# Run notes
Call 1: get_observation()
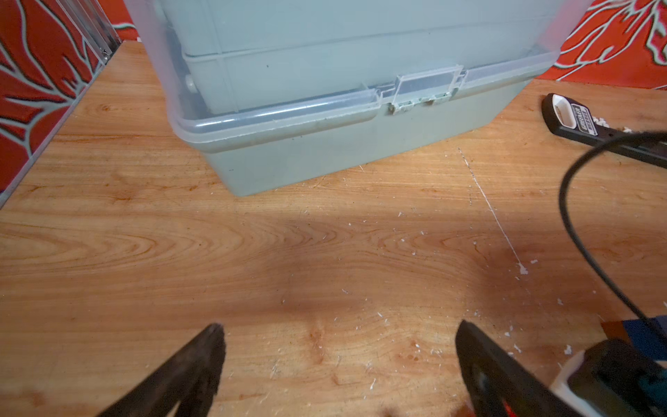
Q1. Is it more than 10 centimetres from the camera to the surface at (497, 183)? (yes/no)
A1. yes

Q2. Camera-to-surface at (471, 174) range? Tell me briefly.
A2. 33.2 centimetres, roughly.

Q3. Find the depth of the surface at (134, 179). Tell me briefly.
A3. I'd estimate 27.3 centimetres.

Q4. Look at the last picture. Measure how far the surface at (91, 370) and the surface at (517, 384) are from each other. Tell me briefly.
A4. 28.7 centimetres

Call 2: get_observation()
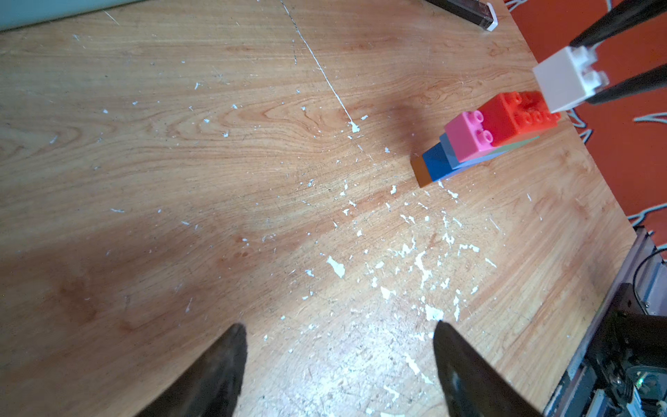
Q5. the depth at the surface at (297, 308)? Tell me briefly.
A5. Close to 18.3 centimetres.

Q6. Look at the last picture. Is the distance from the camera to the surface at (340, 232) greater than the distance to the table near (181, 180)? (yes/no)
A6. yes

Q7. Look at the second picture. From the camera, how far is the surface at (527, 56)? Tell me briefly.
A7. Around 51.6 centimetres.

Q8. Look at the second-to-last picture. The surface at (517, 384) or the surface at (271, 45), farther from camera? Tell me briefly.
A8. the surface at (271, 45)

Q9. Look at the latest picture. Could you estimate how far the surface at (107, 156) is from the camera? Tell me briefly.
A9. About 16.2 centimetres.

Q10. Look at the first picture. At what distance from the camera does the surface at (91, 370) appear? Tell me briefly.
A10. I'd estimate 18.7 centimetres.

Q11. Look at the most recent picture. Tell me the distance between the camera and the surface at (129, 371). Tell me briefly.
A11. Close to 13.7 centimetres.

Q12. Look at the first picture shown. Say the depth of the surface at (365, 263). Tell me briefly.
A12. Somewhere near 25.4 centimetres.

